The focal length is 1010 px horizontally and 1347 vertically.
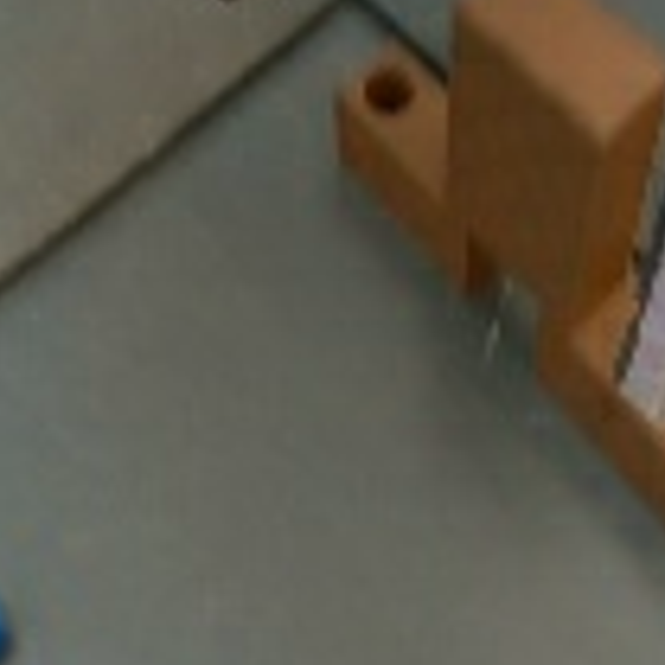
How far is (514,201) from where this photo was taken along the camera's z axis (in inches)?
12.40

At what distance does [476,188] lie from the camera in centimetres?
33.0

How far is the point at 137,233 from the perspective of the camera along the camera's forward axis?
391 mm

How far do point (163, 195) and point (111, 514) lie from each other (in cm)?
10.7

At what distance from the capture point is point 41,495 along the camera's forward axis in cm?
34.0

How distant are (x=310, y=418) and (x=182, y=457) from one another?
0.147 feet

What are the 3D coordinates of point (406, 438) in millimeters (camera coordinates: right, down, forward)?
(26, 27, 345)

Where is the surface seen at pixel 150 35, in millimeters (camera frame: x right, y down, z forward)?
(-71, -88, 398)

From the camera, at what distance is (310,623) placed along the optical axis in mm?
316

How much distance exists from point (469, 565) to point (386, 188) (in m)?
0.117

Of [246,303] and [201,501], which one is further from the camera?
[246,303]

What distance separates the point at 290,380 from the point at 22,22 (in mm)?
141

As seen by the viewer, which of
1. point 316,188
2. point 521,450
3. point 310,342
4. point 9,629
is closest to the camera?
point 9,629

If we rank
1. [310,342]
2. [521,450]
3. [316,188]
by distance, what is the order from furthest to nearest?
[316,188], [310,342], [521,450]

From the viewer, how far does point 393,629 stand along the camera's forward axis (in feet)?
1.027

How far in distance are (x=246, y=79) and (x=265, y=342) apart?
0.104m

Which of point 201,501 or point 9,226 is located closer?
point 201,501

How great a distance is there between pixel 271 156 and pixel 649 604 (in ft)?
0.642

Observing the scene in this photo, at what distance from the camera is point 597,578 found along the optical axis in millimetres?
318

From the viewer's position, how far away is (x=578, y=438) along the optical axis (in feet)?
1.122

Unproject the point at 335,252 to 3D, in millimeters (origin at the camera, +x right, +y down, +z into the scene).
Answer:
(2, -23, 383)

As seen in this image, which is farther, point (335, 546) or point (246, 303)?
point (246, 303)

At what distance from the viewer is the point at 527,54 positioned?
0.930 ft
